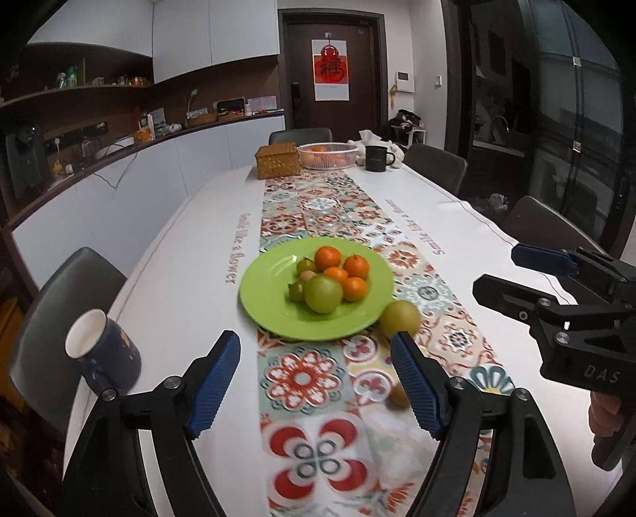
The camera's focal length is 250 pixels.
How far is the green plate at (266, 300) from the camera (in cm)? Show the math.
True span ≈ 21.3 cm
Edges: (240, 289), (393, 289)
Span in pixels = 393 - 240 = 153 px
Distance from the camera = focal length * true span / span in pixels = 250 * 21.3 / 153 = 34.8 cm
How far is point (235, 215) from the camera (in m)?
0.598
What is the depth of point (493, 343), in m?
0.252
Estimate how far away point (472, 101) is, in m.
1.258
